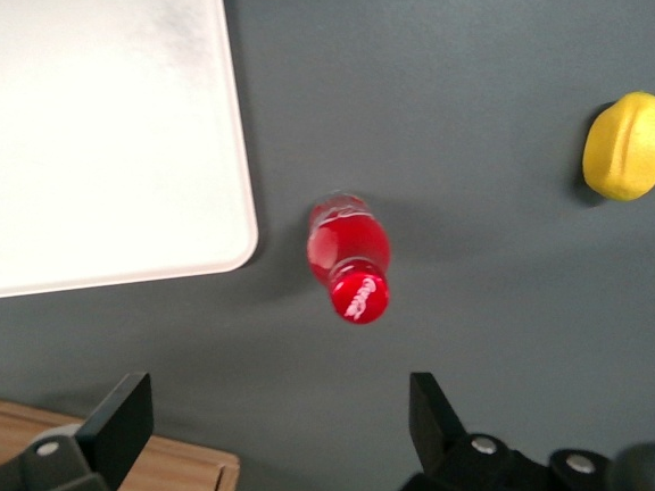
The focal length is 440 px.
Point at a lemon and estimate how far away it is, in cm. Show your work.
Position in the image: (623, 148)
Opposite edges: (621, 98), (621, 201)
Size in the image = 201 − 98 = 103 px
Real size ≈ 7.9 cm
Distance from the camera = focal length × real size / size in the image = 440 × 7.9 / 103 = 33.7 cm
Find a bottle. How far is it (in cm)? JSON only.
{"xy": [348, 255], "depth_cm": 22.8}
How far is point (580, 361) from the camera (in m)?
0.405
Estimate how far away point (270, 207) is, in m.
0.376
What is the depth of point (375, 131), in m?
0.361
